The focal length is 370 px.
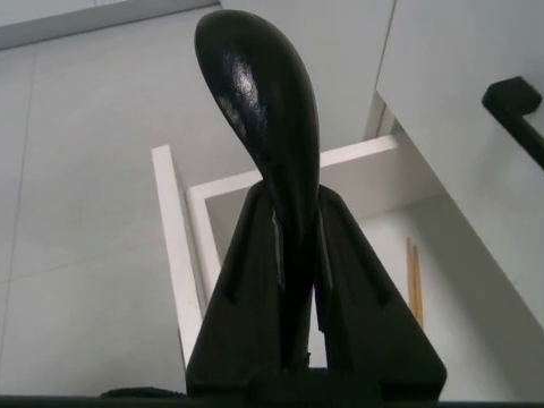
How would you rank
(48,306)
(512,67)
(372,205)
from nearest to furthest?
1. (512,67)
2. (372,205)
3. (48,306)

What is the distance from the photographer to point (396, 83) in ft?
1.051

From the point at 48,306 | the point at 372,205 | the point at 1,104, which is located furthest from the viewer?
the point at 1,104

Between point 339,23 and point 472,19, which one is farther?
point 339,23

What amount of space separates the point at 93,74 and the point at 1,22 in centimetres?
34.7

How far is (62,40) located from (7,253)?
0.931 meters

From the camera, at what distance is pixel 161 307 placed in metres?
0.838

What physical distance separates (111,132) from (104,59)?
0.384 meters

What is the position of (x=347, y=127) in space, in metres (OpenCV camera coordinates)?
(0.091, -0.093, 0.452)

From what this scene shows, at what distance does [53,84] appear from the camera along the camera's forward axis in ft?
4.261

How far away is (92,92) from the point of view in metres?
1.260

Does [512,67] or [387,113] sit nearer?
[512,67]

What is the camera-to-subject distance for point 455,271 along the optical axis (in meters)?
0.462

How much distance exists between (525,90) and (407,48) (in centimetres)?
11.6

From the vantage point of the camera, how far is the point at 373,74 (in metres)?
0.356

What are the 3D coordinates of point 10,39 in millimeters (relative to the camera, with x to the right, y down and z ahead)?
(-945, -597, 1318)

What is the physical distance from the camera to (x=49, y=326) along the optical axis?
0.834m

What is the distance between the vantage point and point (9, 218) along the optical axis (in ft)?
3.286

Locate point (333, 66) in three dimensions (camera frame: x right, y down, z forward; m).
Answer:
(0.074, -0.164, 0.443)

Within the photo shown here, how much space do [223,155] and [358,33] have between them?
0.738m

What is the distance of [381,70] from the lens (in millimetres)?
341

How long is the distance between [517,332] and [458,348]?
6.8 cm

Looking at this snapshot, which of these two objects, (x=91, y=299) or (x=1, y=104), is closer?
(x=91, y=299)
